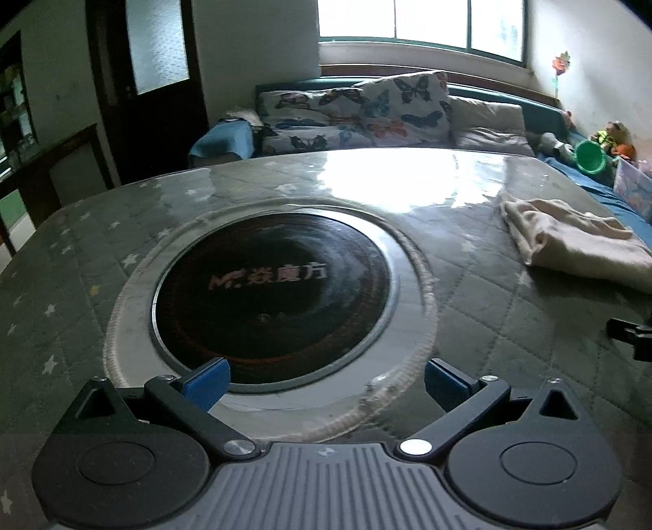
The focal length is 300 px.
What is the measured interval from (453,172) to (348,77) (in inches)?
65.16

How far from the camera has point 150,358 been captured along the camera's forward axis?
214mm

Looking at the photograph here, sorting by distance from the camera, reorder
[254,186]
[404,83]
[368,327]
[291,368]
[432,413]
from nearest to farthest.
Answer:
[432,413] → [291,368] → [368,327] → [254,186] → [404,83]

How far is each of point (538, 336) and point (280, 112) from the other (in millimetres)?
1740

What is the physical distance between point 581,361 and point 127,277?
18.02 inches

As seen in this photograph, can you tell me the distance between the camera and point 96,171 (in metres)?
1.804

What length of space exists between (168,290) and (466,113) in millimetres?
1969

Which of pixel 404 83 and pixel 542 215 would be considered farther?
pixel 404 83

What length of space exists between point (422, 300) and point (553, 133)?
8.097ft

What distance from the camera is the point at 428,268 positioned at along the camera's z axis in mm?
277

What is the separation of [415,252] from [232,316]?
0.184 m

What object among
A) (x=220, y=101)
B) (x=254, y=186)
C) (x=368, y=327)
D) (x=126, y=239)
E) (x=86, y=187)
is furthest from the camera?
(x=86, y=187)

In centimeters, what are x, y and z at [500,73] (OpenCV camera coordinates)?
(160.0, -201.0, 198.6)

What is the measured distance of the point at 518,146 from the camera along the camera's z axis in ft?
4.911

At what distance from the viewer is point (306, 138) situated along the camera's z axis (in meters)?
1.471

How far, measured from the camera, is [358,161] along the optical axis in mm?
485

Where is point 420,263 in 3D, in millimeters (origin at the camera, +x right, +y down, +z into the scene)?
(87, -23, 282)

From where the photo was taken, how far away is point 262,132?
58.92 inches

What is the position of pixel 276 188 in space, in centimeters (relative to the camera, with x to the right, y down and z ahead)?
(-7.7, -14.3, 41.5)

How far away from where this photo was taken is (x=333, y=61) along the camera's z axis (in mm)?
1989

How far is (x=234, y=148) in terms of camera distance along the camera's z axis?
1.137 metres

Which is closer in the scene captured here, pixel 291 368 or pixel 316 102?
pixel 291 368

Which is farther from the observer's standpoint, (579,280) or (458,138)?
(458,138)
